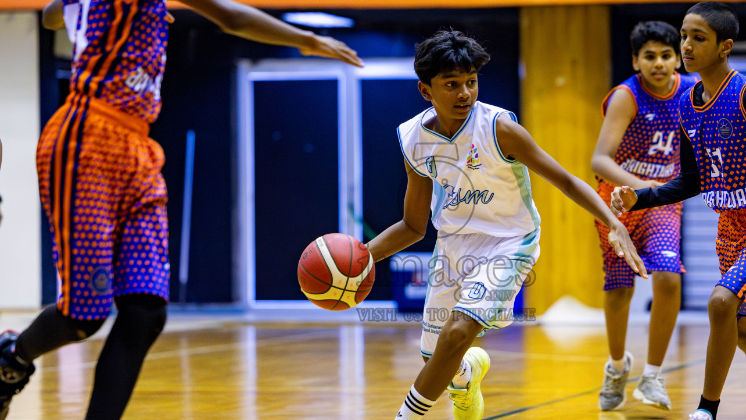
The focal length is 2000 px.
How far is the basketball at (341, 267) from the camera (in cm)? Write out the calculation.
Edge pixels: (297, 273), (375, 273)
True size ≈ 29.1 cm
Apparent size = 375 − 297 = 78 px
Distance from the camera = focal length × true size / apparent size = 2000 × 29.1 / 78 = 746.2 cm
